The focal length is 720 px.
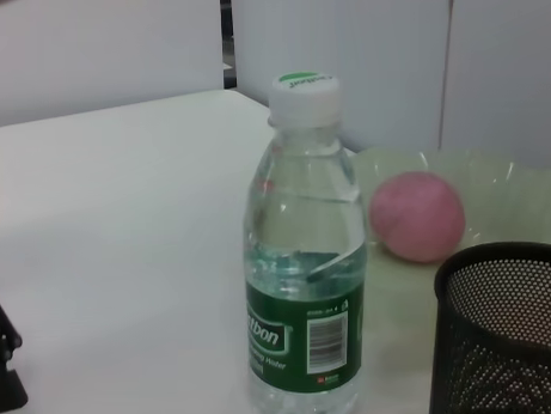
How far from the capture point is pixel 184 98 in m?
0.904

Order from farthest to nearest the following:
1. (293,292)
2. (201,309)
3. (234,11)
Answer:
(234,11)
(201,309)
(293,292)

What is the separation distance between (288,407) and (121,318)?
15.3 cm

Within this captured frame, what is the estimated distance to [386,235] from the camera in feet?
1.677

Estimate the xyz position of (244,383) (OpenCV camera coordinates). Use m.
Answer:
(-0.018, 0.100, 0.412)

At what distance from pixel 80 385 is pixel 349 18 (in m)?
0.440

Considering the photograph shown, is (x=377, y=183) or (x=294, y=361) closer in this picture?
(x=294, y=361)

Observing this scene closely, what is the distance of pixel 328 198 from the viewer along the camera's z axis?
32.7 cm

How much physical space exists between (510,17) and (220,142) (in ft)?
1.099

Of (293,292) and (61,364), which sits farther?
(61,364)

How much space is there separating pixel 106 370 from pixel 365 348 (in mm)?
154

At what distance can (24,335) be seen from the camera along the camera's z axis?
0.456 m

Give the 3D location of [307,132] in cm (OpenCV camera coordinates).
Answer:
(1.4, -3.3, 31.5)

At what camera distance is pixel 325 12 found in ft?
2.401

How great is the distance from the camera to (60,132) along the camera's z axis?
2.621 ft

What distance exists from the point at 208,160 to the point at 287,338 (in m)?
0.393

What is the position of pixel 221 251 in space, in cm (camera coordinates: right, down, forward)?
(-4.1, 3.4, 55.0)

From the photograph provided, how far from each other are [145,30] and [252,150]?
24.4 centimetres

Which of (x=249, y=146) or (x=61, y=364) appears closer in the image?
(x=61, y=364)

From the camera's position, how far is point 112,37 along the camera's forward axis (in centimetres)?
86.2

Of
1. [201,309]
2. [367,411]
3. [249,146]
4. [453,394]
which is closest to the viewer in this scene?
[453,394]

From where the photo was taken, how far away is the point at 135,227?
590 millimetres

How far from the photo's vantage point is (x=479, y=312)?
13.60 inches
